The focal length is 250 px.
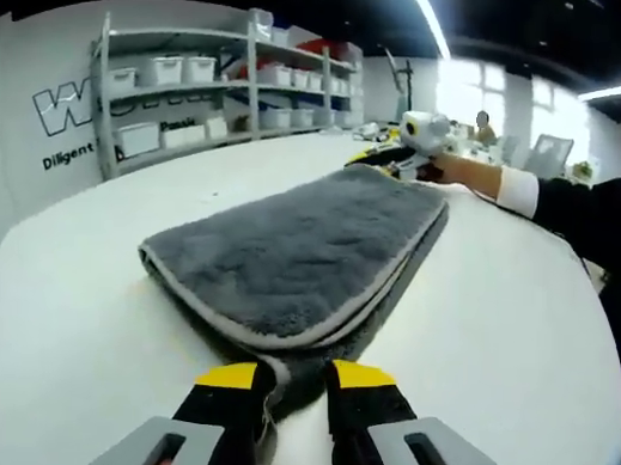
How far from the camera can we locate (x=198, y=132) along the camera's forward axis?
2.232 metres

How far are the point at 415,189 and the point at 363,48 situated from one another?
6.028 meters

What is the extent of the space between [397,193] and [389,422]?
0.939ft

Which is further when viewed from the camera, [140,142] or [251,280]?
[140,142]

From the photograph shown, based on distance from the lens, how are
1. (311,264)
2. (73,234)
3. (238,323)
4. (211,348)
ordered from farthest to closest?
1. (73,234)
2. (311,264)
3. (211,348)
4. (238,323)

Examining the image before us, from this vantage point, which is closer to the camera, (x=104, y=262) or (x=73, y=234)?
(x=104, y=262)

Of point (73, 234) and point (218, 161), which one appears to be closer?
point (73, 234)

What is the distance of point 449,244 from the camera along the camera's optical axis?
25.6 cm

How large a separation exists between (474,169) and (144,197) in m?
0.631

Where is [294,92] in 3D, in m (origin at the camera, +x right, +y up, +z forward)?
(-0.201, 2.158, 3.485)

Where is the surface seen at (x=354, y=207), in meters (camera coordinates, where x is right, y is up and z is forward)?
(0.045, 0.026, 0.258)

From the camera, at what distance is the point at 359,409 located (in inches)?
2.64

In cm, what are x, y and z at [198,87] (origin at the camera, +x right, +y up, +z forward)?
(-94.5, 128.8, 180.0)

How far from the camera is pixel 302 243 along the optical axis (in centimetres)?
18.8

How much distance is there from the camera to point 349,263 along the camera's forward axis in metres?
0.171

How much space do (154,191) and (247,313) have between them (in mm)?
453

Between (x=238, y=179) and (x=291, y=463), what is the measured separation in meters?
0.479

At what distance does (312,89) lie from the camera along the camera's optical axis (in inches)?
124.82

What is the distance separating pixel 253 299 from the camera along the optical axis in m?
0.131

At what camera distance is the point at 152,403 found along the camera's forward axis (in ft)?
0.303

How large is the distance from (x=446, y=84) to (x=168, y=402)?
643.2 centimetres

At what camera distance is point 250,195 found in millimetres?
391

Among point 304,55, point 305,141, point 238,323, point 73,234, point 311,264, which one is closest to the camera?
point 238,323
